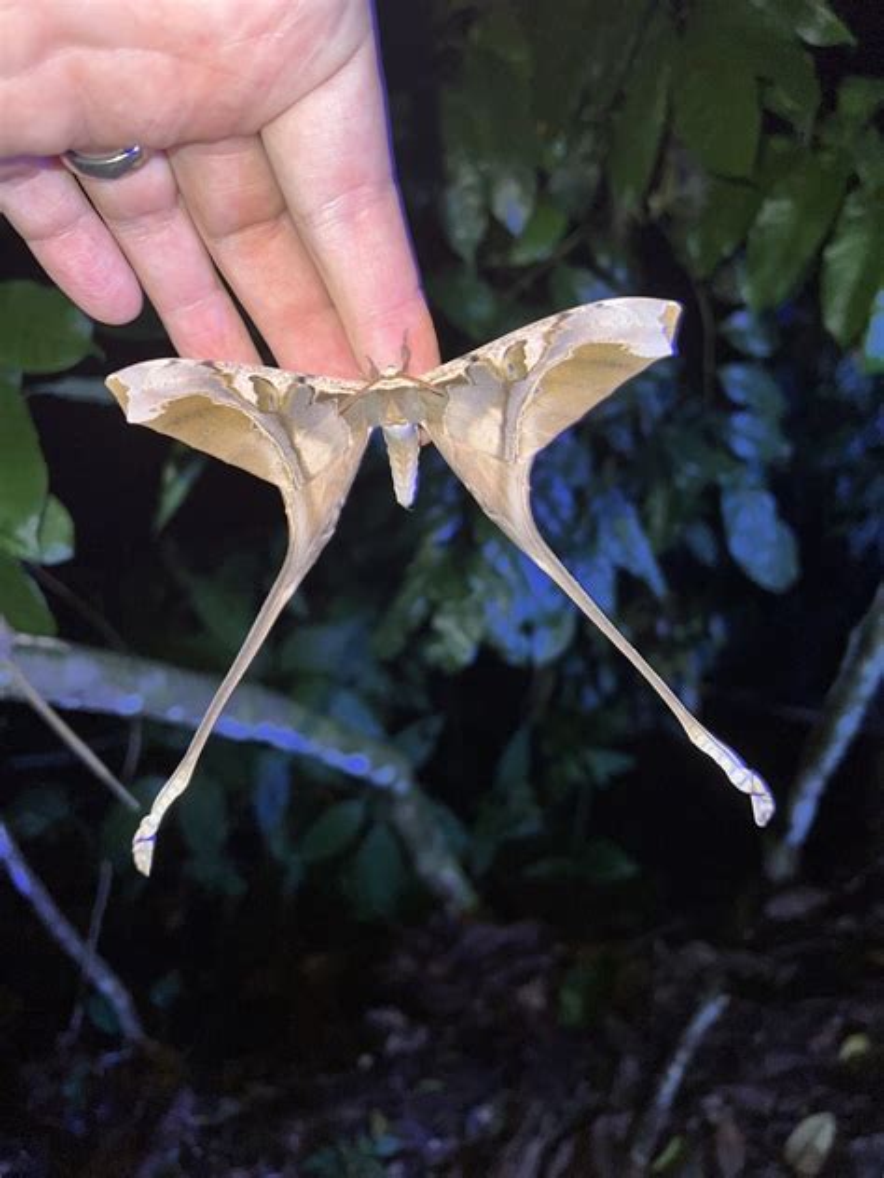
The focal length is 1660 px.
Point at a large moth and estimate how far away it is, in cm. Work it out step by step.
Location: (411, 410)
Edges: (131, 422), (668, 355)
Size in the image = √((668 - 131)² + (422 - 355)²) = 541 px
Physical size ≈ 11.9 cm
Distance from the camera = focal length × physical size / size in the image = 1660 × 11.9 / 541 = 36.5 cm
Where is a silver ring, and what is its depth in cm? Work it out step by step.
Location: (105, 163)
Edges: (64, 164), (148, 157)
Size in the image = √((148 - 64)² + (164 - 157)²) = 84 px
Physical size ≈ 2.1 cm
Distance from the camera = focal length × physical size / size in the image = 1660 × 2.1 / 84 = 41.5 cm
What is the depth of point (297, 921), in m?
0.607
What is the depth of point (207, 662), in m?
0.575
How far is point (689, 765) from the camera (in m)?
0.633
